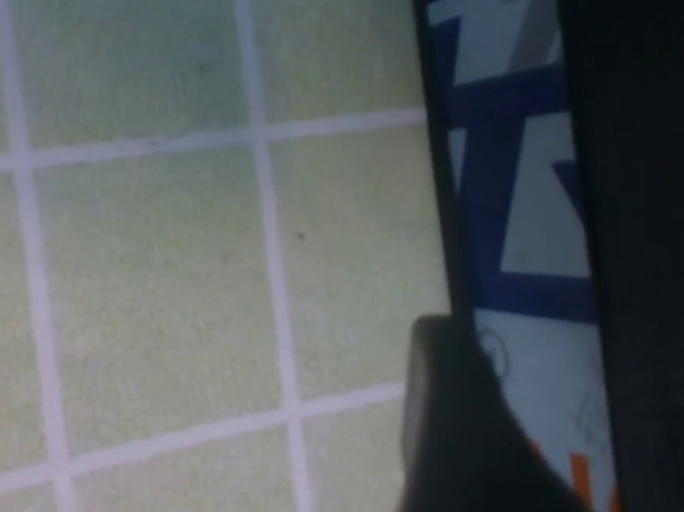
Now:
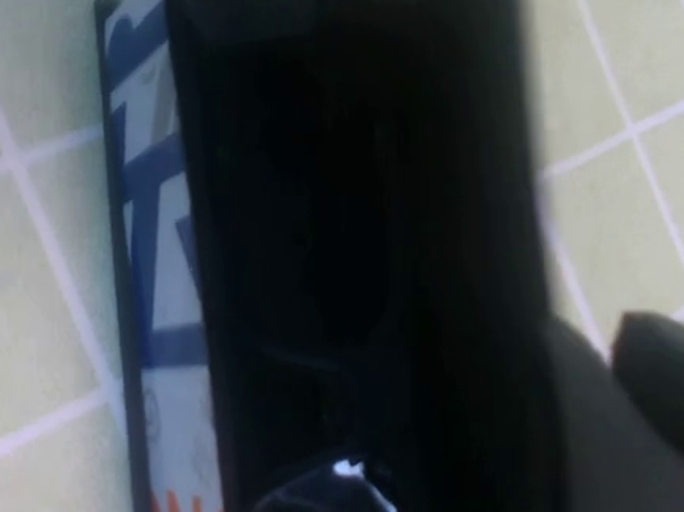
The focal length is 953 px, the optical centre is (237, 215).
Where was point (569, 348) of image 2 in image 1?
on the gripper
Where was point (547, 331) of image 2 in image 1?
on the gripper
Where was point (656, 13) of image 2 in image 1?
out of view
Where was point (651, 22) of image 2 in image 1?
out of view
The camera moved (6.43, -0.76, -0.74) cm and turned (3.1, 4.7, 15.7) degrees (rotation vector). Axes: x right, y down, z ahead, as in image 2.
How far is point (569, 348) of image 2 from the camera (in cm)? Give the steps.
Same point in image 1: it moves with the camera, so can't triangulate
Depth by eye ≈ 10.5 cm
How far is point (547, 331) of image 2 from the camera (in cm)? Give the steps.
Same point in image 1: it moves with the camera, so can't triangulate
Depth by eye ≈ 11.0 cm
